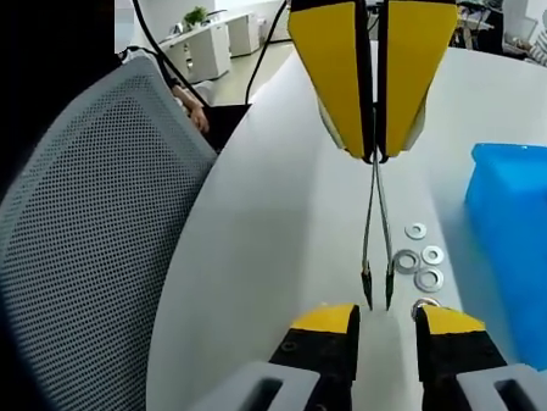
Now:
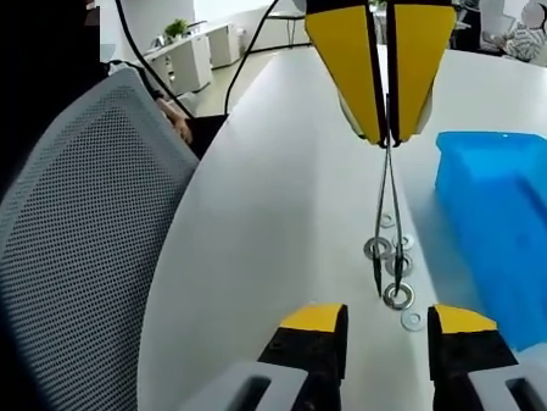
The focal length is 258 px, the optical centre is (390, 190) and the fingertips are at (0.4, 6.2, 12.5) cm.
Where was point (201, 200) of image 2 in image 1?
[218, 196]
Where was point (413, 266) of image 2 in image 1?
[442, 282]
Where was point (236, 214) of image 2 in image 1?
[256, 213]
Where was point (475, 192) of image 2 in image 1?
[508, 207]
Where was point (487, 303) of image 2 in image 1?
[515, 324]
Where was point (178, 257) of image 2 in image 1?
[192, 257]
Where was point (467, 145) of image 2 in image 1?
[502, 158]
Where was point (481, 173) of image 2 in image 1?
[514, 188]
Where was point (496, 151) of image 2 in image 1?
[529, 165]
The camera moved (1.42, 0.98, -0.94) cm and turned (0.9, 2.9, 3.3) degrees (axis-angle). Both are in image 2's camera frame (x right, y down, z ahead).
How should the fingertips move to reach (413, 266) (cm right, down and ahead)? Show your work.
In image 1: (442, 282)
Lens distortion: too large to triangulate
Estimated depth ≈ 17.2 cm
Right of the camera = (x - centre x) · depth / focal length = (413 - 390) · 17.2 / 258 = 1.5 cm
Down from the camera = (y - centre y) · depth / focal length = (266 - 190) · 17.2 / 258 = 5.1 cm
From the fingertips = (right, down, depth) - fingertips = (1.5, 5.1, 17.2) - (0.4, 6.2, 12.5) = (1.1, -1.1, 4.7) cm
Between the fingers? no
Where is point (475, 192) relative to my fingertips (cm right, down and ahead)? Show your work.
In image 1: (508, 207)
Lens distortion: too large to triangulate
Estimated depth ≈ 15.3 cm
Right of the camera ≈ 5.3 cm
Down from the camera ≈ 0.1 cm
From the fingertips = (right, down, depth) - fingertips = (5.3, 0.1, 15.3) - (0.4, 6.2, 12.5) = (4.9, -6.1, 2.8) cm
Between the fingers? no
